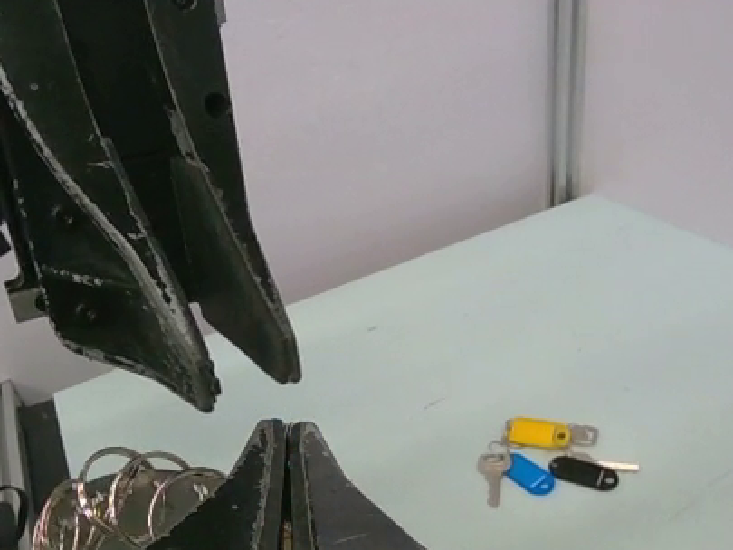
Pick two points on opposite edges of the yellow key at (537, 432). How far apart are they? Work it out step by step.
True size ≈ 4.7 cm
Edge pixels: (507, 429), (570, 437)
Size in pixels = √((570 − 507)² + (437 − 429)²) = 64 px
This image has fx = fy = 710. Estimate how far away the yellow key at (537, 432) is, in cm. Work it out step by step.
Depth = focal length × true size / size in pixels = 710 × 4.7 / 64 = 52.1 cm
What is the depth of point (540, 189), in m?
0.933
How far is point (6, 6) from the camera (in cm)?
17.8
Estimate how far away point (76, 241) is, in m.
0.196
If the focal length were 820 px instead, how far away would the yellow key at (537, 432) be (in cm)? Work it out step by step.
Depth = focal length × true size / size in pixels = 820 × 4.7 / 64 = 60.2 cm
